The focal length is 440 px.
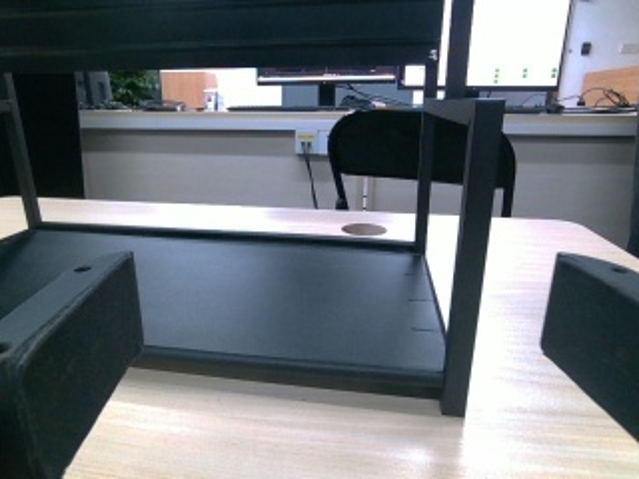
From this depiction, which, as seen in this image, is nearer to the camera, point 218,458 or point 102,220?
point 218,458

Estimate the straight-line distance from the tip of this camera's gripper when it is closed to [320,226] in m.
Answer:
0.526

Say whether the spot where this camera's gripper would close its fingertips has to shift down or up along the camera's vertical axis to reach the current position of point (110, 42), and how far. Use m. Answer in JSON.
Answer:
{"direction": "up", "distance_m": 0.170}

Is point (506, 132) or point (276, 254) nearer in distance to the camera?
point (276, 254)

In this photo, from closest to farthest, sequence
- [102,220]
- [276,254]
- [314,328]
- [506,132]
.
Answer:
[314,328] < [276,254] < [102,220] < [506,132]

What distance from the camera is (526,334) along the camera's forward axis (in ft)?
1.120

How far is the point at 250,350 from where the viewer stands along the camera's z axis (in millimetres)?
288

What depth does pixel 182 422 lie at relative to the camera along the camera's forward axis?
9.37 inches

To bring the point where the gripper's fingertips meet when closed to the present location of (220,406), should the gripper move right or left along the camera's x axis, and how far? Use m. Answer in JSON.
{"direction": "left", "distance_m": 0.062}

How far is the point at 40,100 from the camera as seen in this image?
1.400m

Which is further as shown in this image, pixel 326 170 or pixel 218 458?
pixel 326 170

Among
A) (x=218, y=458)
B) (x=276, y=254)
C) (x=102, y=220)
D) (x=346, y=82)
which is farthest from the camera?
(x=346, y=82)

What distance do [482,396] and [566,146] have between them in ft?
4.831

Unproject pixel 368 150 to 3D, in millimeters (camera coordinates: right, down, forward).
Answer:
(124, -228, 1122)

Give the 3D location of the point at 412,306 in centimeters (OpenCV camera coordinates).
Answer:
(7.5, 5.4, 35.7)

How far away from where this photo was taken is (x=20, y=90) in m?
1.355

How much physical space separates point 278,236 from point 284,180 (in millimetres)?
1163

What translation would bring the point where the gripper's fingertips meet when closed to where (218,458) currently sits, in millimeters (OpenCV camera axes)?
(-54, 103, 101)

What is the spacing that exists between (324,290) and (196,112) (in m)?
1.442

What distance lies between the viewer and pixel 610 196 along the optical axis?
1.498 metres

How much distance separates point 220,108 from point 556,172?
4.243ft

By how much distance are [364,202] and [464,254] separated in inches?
55.04

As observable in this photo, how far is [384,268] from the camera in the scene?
0.442 m

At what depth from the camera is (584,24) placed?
285.2 cm

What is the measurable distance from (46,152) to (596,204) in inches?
74.16

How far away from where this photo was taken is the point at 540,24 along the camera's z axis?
1638 mm

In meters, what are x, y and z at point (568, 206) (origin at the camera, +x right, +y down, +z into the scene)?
(0.858, -0.114, 1.533)
